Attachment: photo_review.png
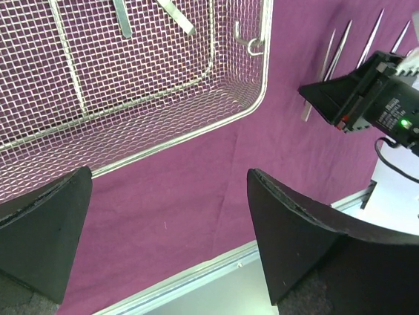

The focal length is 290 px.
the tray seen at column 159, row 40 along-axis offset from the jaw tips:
17.3 cm
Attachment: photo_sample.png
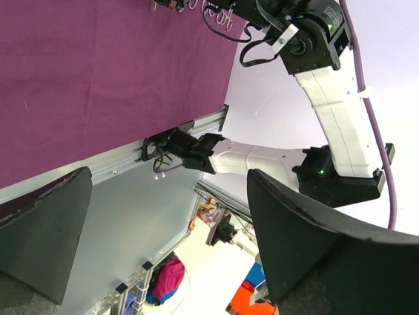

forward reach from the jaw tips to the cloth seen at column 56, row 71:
23.5 cm
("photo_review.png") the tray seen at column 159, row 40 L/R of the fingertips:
Left
